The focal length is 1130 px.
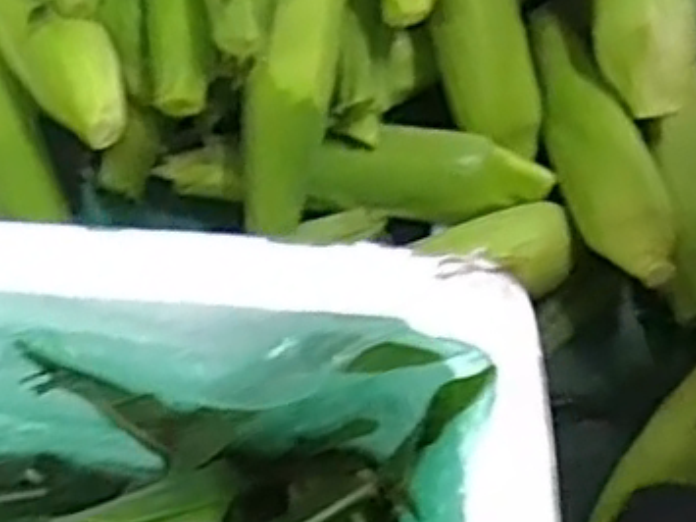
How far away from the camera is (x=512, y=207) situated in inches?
28.94

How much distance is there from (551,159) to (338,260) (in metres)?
0.36

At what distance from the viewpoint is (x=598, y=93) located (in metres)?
0.72

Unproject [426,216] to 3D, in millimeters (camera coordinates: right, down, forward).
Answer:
(50, -29, 735)

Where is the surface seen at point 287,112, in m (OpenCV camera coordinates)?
(-0.036, -0.087, 0.667)

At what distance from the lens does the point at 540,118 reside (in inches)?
29.45

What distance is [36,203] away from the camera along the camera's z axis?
0.70 meters

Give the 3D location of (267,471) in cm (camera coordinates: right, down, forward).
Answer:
(-3.9, 10.2, 54.6)

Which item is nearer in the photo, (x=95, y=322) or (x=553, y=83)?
(x=95, y=322)

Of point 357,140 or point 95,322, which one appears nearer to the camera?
point 95,322

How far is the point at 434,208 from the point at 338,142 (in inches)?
3.04

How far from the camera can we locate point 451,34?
714mm

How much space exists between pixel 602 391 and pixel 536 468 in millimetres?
358

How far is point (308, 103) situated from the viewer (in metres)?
0.67

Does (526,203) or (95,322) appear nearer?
(95,322)

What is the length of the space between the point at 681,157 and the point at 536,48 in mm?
119

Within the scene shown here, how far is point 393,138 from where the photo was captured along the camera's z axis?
71.9 centimetres

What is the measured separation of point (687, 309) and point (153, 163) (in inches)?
13.76

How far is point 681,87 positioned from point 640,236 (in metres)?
0.10

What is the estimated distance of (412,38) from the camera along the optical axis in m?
0.76

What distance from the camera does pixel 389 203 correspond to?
726 mm
